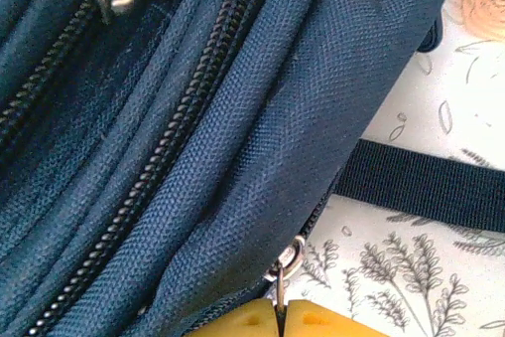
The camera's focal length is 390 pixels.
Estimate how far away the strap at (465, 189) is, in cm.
14.7
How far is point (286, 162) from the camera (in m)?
0.071
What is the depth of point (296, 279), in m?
0.151
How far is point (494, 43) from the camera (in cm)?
15.2
